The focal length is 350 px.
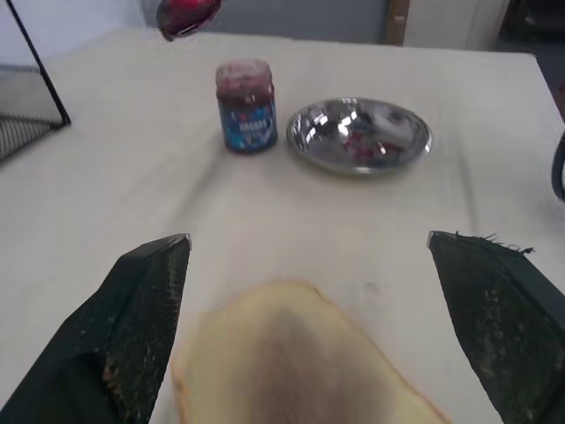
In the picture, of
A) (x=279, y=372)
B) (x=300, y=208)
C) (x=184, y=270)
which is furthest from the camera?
(x=300, y=208)

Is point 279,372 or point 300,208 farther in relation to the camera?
point 300,208

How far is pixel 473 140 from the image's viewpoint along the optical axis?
365mm

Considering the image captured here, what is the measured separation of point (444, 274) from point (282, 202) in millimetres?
220

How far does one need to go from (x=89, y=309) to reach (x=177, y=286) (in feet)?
0.095

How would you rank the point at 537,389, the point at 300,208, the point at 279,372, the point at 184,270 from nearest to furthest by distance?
the point at 537,389, the point at 184,270, the point at 279,372, the point at 300,208

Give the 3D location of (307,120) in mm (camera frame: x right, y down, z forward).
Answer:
(26, -101, 376)

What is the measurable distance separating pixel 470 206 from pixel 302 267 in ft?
0.513

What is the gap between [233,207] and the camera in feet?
1.001

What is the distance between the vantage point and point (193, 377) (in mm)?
188

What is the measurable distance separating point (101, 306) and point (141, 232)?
0.238 m

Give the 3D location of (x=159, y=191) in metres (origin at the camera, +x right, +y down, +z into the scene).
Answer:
(-0.116, -0.021, 0.325)

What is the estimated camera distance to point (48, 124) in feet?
1.401

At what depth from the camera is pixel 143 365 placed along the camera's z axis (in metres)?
0.068

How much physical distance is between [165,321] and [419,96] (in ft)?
1.481

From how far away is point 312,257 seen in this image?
0.844 ft

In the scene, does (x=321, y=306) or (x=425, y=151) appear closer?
(x=321, y=306)

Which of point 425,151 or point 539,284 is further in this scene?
point 425,151

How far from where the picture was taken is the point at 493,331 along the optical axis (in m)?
0.071

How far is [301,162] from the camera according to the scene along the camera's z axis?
1.143ft

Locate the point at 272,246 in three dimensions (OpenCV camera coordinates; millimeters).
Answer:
(-8, 25, 269)

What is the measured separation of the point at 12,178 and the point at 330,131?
333mm

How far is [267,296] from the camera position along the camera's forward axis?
221mm
